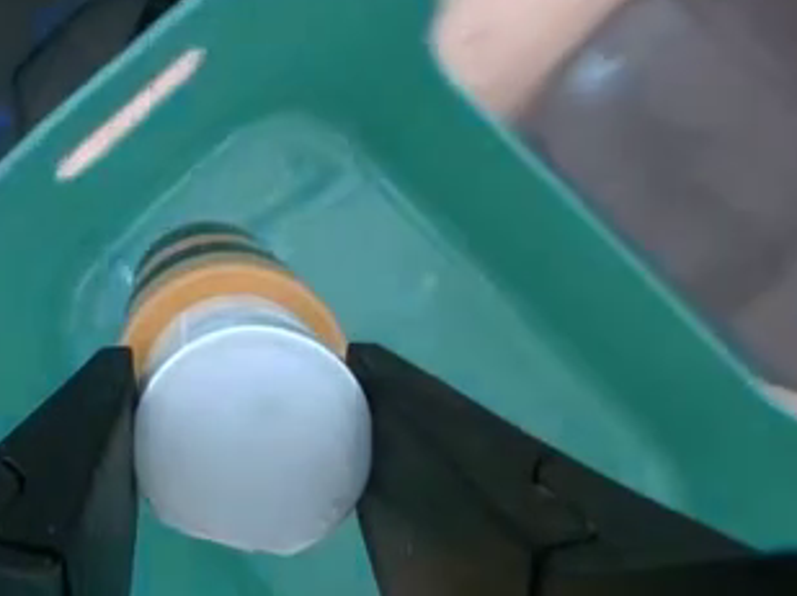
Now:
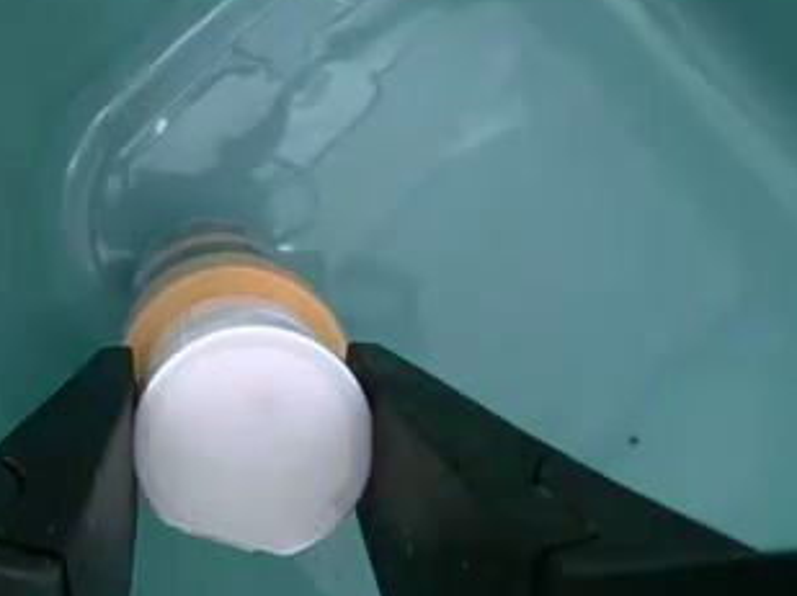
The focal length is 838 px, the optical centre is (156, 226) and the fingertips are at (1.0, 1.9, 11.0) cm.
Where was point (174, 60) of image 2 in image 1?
[135, 236]
